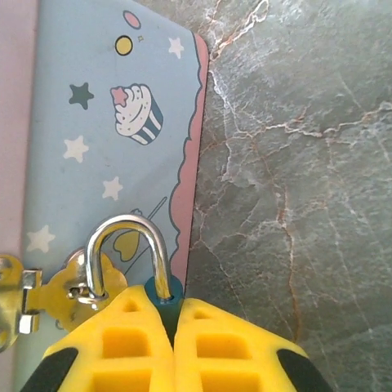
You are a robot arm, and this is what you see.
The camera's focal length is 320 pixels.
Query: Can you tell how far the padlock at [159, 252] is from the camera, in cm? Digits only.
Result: 8.6
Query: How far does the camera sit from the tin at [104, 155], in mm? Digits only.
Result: 86
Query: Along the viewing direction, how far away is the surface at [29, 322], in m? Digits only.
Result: 0.075
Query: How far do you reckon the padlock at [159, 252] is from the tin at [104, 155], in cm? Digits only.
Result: 3.0
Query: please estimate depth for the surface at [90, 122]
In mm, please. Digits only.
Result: 82
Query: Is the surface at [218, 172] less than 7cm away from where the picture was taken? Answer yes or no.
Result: no
